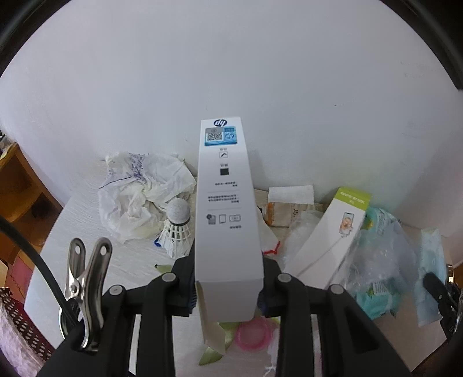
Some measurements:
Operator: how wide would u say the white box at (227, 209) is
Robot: 1.2 in
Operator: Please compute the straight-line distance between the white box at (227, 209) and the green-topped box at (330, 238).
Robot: 5.7 in
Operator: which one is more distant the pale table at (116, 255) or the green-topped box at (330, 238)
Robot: the pale table
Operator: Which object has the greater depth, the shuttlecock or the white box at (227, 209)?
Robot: the shuttlecock
